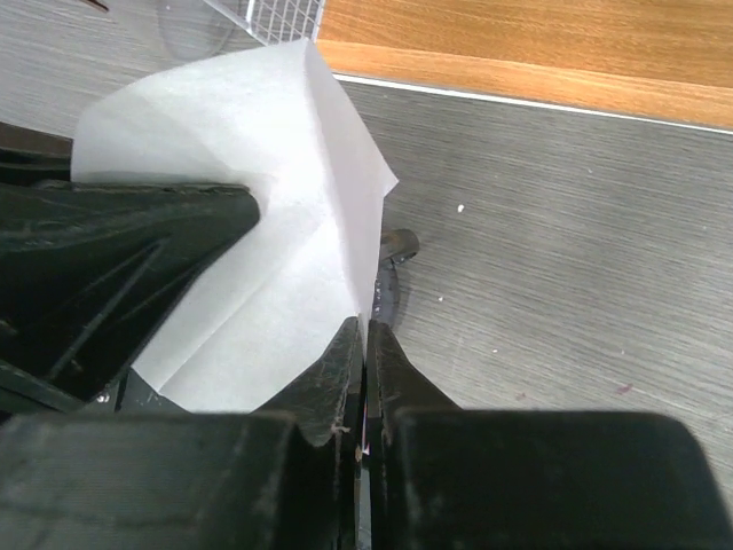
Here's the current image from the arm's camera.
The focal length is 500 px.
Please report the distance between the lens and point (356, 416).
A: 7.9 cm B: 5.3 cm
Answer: A
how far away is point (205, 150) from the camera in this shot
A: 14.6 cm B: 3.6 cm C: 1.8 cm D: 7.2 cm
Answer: A
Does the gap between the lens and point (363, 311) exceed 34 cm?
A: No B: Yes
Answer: A
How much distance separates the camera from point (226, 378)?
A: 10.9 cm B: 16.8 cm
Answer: B
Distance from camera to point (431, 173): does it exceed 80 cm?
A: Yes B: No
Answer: B
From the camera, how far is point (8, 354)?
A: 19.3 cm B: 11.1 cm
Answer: B
